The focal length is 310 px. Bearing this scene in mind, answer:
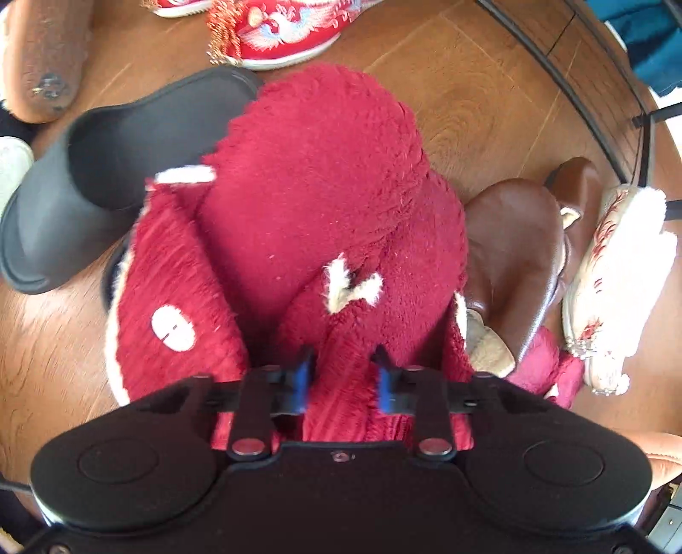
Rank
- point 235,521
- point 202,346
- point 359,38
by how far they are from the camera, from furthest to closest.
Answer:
point 359,38 → point 202,346 → point 235,521

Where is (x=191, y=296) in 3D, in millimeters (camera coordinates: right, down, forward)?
(-59, 8, 116)

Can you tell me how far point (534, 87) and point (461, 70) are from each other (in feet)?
0.408

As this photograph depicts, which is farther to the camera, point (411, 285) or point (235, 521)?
point (411, 285)

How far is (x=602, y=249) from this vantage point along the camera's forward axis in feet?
0.807

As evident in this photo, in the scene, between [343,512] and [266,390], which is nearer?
[343,512]

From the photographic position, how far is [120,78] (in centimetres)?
18.5

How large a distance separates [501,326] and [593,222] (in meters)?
0.208

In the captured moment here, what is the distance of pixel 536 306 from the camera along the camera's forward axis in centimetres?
17.3

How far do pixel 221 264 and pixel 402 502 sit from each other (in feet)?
0.381

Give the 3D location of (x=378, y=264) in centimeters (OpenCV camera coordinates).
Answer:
(1.6, -0.6, 14.2)

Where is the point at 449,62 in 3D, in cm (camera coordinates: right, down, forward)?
(11.1, -22.2, 26.2)

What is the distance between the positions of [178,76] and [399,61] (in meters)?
0.198

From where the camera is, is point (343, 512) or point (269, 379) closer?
point (343, 512)

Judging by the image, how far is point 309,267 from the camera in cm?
13.2

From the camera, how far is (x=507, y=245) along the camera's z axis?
18.8 cm

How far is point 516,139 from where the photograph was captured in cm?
27.7

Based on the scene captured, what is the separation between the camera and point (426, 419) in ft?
0.214

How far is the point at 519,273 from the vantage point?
0.595 ft

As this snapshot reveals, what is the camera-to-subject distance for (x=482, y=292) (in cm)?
18.7

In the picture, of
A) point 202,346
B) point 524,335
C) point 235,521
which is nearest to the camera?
point 235,521

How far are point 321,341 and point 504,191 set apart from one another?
0.522 ft

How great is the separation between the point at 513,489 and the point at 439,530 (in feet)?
0.052
